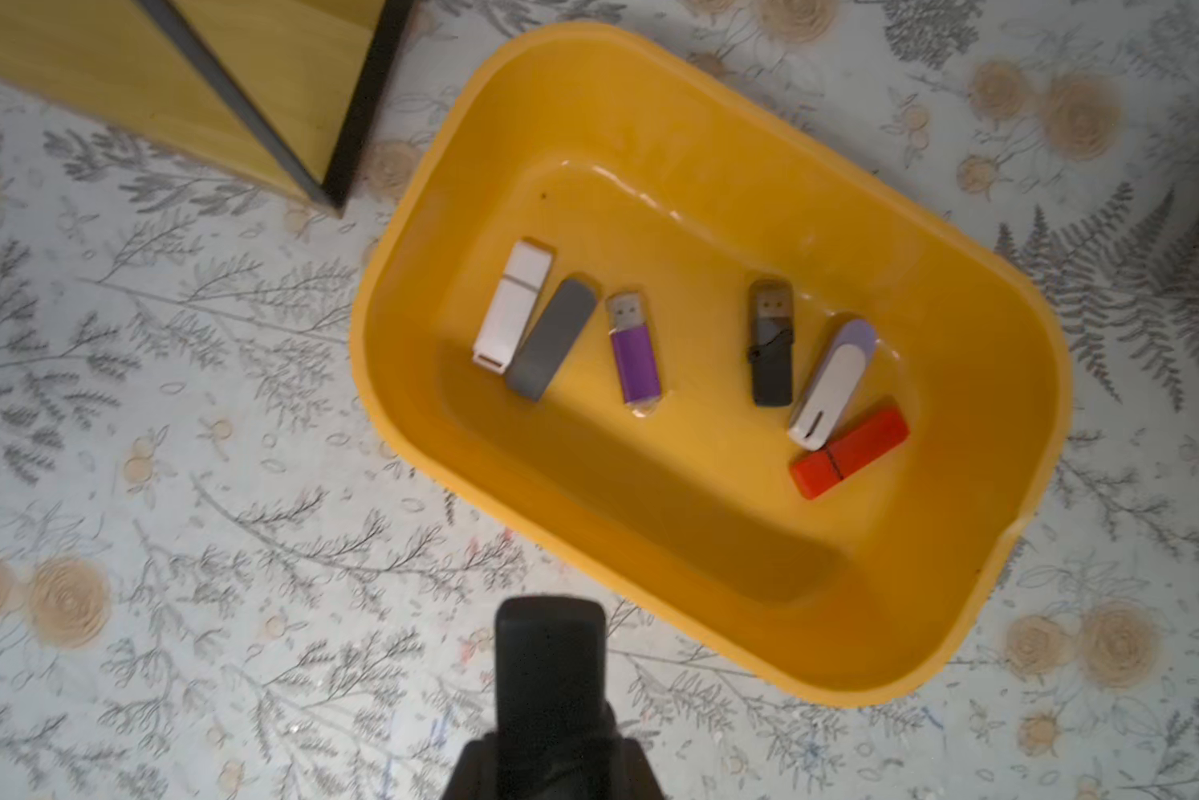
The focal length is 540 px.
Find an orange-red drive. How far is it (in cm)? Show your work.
Location: (823, 468)
Edges: (796, 485), (904, 419)
Apparent size = sqrt((904 - 796)^2 + (485 - 419)^2) = 127 px
Physical size: about 5.8 cm
Distance from the camera = focal length * physical size / apparent size = 540 * 5.8 / 127 = 24.7 cm
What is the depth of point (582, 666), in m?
0.09
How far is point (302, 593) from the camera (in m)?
0.26
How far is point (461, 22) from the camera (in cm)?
26.0
